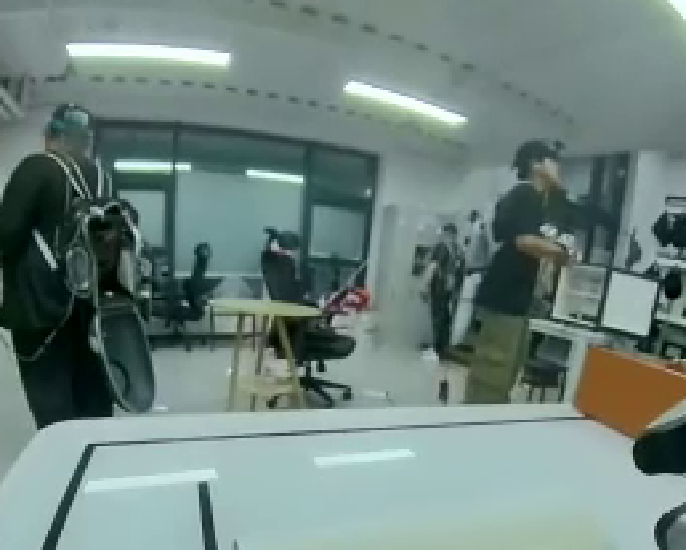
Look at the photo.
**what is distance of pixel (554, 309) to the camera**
3.04 meters

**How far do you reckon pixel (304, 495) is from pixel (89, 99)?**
5.50 meters

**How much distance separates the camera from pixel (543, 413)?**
0.41 meters

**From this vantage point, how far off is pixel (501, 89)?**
3.92 meters

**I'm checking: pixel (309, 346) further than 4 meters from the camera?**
no

